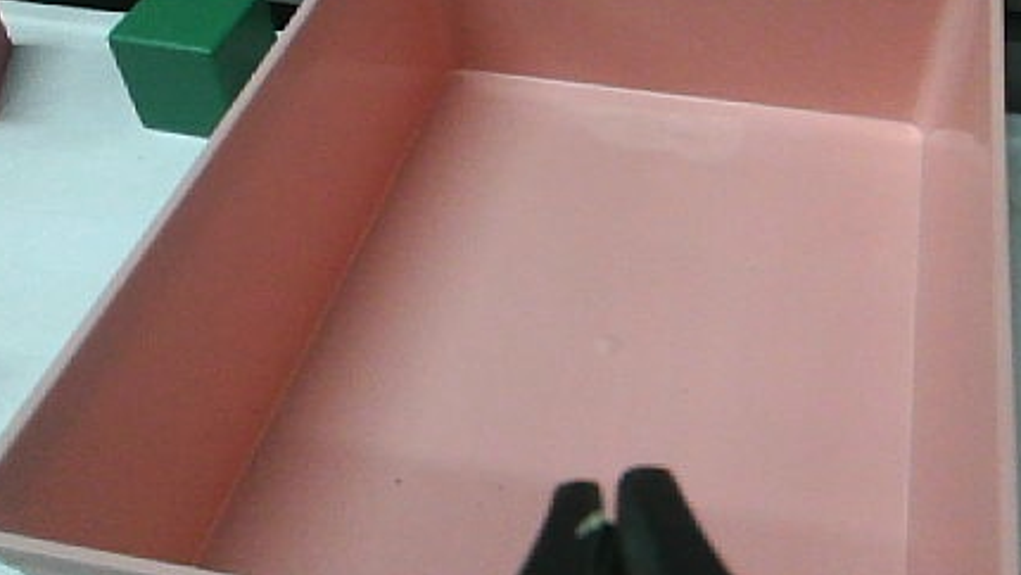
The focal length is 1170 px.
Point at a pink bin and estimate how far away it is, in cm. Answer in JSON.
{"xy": [604, 177], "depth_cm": 49.2}
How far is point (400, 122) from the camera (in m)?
0.493
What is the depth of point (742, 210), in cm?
47.9
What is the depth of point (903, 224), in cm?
47.2
